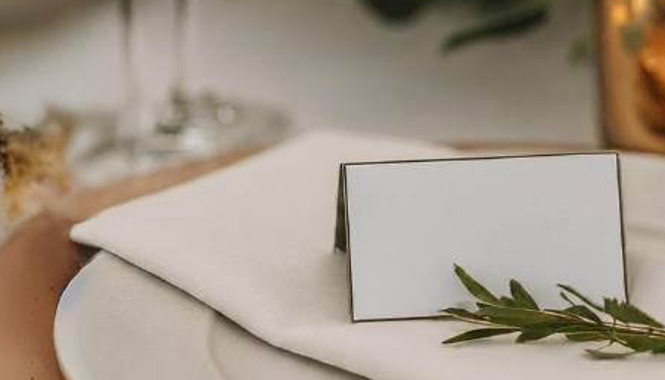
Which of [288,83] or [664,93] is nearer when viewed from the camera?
[664,93]

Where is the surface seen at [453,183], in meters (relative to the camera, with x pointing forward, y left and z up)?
(0.39, -0.04, 0.00)

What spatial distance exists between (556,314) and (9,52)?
0.56m

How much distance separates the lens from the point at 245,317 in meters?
0.38

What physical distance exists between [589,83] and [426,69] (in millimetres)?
103

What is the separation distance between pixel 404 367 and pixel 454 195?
0.07m

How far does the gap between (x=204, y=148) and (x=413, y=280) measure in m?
0.33

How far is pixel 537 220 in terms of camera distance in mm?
395

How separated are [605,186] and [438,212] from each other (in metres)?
0.05

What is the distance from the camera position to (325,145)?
1.66ft

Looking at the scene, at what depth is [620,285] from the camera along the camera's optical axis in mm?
395

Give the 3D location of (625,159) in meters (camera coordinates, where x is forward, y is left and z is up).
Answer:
(0.49, -0.11, 0.01)

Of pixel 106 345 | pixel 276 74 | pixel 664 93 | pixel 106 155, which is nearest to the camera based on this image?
pixel 106 345

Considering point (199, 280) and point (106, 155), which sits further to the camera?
point (106, 155)

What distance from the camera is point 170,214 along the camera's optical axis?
1.43ft

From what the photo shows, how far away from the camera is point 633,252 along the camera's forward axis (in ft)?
1.41

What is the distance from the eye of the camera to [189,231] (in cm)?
42

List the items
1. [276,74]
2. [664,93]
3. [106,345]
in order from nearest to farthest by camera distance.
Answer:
1. [106,345]
2. [664,93]
3. [276,74]

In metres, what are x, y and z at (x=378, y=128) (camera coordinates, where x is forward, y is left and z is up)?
(0.73, -0.03, 0.04)

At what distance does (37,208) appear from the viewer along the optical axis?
499 mm

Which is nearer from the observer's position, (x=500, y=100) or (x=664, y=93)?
(x=664, y=93)

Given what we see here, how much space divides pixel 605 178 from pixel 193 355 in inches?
5.5

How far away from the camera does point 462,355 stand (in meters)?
0.35
